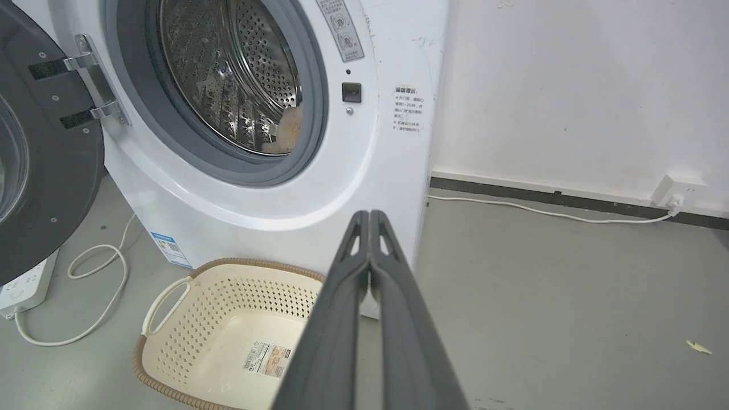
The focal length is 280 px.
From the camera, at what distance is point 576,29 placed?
1.995 ft

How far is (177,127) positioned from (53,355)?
57.8cm

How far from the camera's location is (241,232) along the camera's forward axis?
0.519 m

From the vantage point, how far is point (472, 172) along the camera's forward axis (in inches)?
35.40

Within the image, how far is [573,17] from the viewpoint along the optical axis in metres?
0.597

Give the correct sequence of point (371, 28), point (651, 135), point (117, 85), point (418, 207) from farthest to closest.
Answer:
point (651, 135) > point (117, 85) > point (418, 207) > point (371, 28)

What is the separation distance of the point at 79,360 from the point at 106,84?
1.849 feet

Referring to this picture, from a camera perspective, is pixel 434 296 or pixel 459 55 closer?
pixel 434 296

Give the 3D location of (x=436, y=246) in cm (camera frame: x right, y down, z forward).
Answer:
(20.7, 12.4, 77.3)

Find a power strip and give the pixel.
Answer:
(22, 285)

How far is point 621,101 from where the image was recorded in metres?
0.662

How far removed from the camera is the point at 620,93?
655 millimetres

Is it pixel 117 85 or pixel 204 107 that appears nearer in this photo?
pixel 117 85

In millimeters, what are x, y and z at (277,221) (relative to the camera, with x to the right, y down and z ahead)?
(-148, 35, 490)

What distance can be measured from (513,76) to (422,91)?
1.893 ft

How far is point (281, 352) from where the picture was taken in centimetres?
55.0

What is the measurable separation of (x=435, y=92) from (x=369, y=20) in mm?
91

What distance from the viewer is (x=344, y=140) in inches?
14.20
